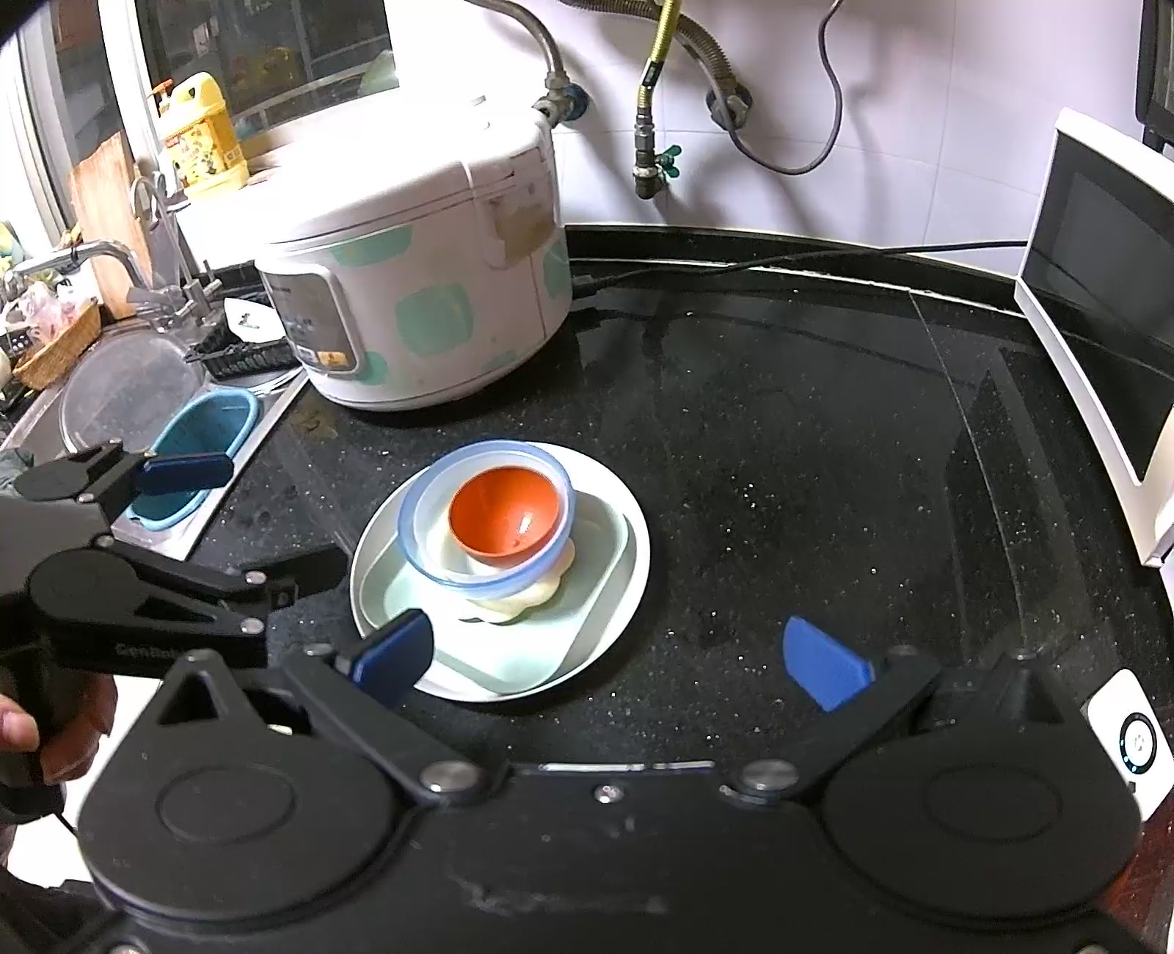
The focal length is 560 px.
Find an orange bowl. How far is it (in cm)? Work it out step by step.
Pixel: (503, 514)
Edge pixels: (462, 546), (548, 479)
Apparent size = √((548 − 462)² + (546 − 479)²) = 109 px
Real size ≈ 6.3 cm
Depth = focal length × real size ÷ apparent size = 560 × 6.3 ÷ 109 = 32.4 cm
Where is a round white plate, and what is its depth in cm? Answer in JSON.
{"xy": [588, 475], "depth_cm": 36.2}
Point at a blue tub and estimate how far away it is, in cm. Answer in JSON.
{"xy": [218, 422], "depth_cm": 54.8}
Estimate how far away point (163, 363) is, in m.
0.606
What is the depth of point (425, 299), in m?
0.355
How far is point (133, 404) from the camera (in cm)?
58.4
